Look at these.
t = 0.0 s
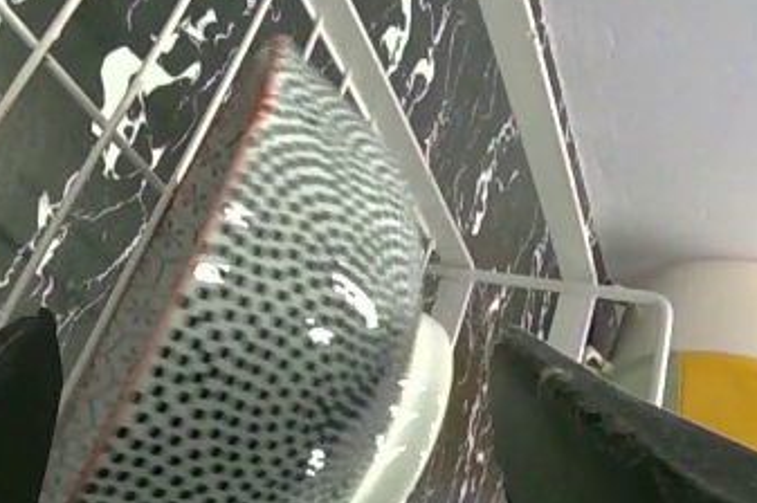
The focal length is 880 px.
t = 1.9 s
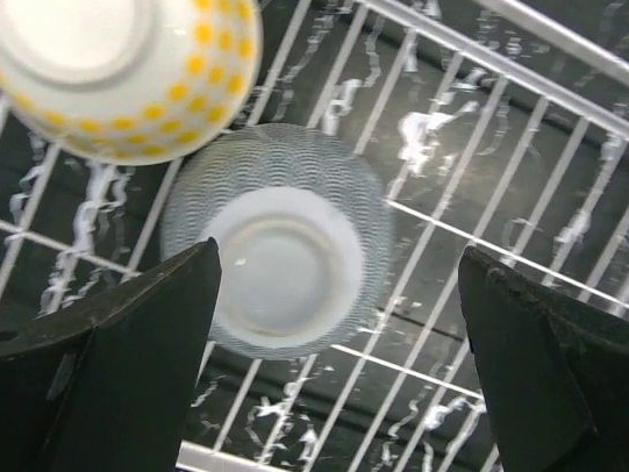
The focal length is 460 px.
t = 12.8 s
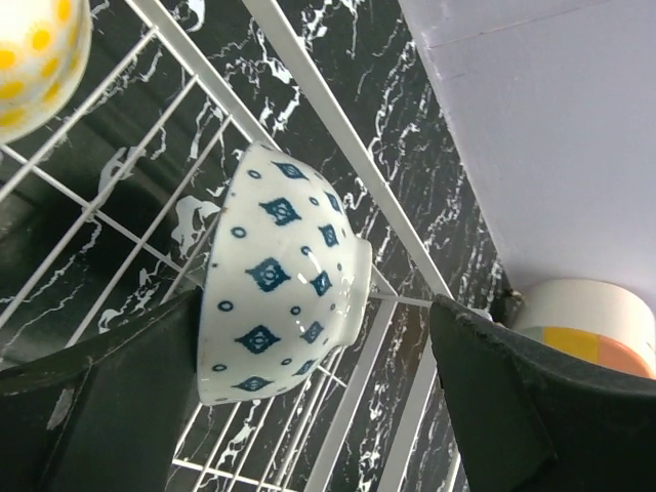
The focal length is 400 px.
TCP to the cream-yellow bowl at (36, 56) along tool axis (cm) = 4
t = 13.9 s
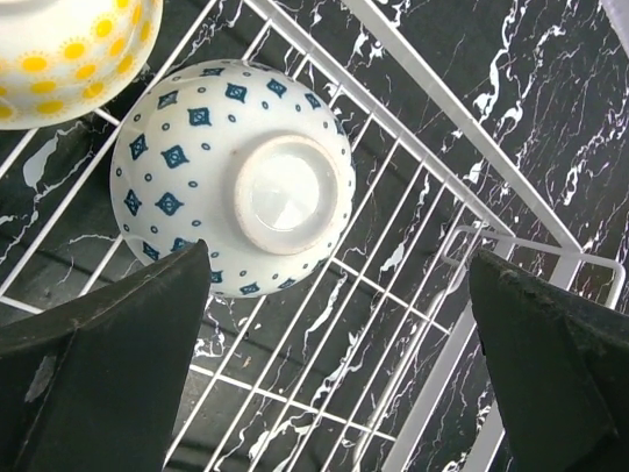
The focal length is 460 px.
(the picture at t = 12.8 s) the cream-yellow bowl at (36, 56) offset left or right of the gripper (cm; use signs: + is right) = -8
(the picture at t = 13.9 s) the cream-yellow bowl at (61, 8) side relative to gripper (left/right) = left
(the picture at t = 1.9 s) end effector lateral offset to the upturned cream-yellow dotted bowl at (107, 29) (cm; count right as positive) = -8
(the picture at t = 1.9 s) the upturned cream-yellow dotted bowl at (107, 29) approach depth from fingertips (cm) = 6
